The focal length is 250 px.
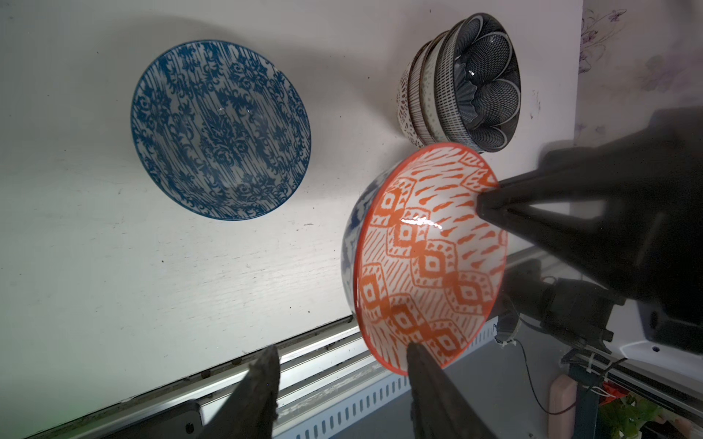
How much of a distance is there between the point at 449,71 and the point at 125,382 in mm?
369

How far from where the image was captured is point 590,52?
558 mm

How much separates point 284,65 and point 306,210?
0.14 m

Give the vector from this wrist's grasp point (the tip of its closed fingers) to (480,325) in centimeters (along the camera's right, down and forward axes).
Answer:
(8.6, 1.5, 6.3)

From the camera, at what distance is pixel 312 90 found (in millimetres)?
258

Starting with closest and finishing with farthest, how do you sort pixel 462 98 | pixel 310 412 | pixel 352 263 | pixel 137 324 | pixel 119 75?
pixel 352 263 < pixel 119 75 < pixel 137 324 < pixel 462 98 < pixel 310 412

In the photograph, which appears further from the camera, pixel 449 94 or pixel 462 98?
pixel 462 98

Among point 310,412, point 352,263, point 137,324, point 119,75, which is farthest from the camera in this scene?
point 310,412

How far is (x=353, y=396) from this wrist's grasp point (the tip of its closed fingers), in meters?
0.29

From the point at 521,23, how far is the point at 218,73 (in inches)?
18.99

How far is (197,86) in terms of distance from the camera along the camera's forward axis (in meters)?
0.19

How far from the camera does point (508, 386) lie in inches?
20.50

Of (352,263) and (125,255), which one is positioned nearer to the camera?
(352,263)

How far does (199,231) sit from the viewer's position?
22.5 cm

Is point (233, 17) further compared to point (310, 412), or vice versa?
point (310, 412)

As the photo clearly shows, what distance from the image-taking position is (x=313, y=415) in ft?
0.99

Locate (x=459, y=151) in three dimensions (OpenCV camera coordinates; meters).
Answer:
(0.061, -0.033, 0.134)

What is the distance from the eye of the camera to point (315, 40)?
25.3 cm

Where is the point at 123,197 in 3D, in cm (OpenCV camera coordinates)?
(-18.0, -1.5, 19.8)

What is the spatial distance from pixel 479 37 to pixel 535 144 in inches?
12.68

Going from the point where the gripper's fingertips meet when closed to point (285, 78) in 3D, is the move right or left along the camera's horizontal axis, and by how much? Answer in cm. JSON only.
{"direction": "left", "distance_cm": 4.8}

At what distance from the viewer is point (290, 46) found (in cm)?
24.3

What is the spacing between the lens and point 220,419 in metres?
0.06

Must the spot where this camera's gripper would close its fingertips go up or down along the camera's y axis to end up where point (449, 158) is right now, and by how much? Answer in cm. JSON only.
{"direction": "up", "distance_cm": 8.1}

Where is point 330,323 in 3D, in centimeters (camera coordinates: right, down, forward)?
(-2.2, 12.3, 30.1)

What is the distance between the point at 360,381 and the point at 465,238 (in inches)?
10.12

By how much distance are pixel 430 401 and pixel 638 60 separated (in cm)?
79.8
